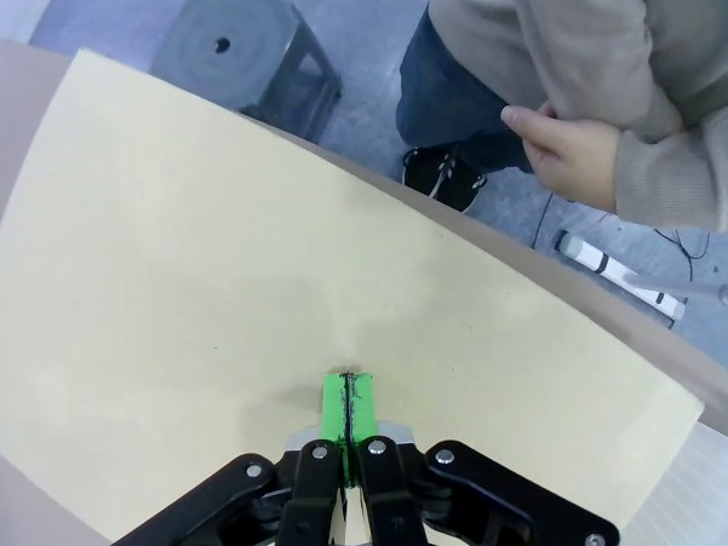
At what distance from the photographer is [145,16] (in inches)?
44.79

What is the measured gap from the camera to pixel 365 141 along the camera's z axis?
116.1 centimetres

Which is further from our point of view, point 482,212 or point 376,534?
point 482,212

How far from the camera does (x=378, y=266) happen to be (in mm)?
150

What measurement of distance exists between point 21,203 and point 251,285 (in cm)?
11.5

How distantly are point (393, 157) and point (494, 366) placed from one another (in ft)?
3.498

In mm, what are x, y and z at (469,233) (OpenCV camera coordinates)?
(65, -25, 266)

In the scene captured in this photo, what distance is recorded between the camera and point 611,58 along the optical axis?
0.637 feet

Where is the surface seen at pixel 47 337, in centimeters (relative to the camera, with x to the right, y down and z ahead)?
(-13.7, 2.7, 15.4)

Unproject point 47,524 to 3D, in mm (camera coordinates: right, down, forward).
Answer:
(-310, 244, 296)

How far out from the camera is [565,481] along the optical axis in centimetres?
16.1

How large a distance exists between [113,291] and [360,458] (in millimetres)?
116

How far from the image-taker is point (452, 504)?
96mm

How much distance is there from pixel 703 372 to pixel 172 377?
1.208 feet

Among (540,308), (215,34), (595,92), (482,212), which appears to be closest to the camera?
(540,308)

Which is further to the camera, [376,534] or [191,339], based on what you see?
[191,339]

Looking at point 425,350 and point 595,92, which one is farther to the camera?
point 595,92

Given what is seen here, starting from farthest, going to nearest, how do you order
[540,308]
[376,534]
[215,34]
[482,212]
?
[482,212]
[215,34]
[540,308]
[376,534]

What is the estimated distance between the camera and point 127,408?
0.158 metres

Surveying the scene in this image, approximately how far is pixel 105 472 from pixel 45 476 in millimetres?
46

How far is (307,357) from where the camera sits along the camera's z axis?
0.156 metres

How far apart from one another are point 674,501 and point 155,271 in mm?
366

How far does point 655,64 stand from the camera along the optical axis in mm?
211
